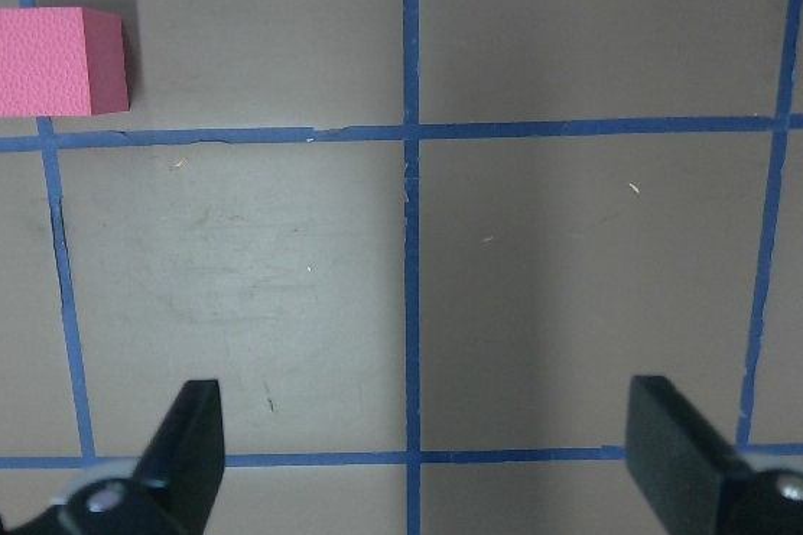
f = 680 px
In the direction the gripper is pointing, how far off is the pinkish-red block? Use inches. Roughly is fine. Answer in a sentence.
The approach depth from the fingertips to the pinkish-red block is about 9 inches.

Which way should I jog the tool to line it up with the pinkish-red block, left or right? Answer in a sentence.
Aligning the TCP with the pinkish-red block requires a shift to the left.

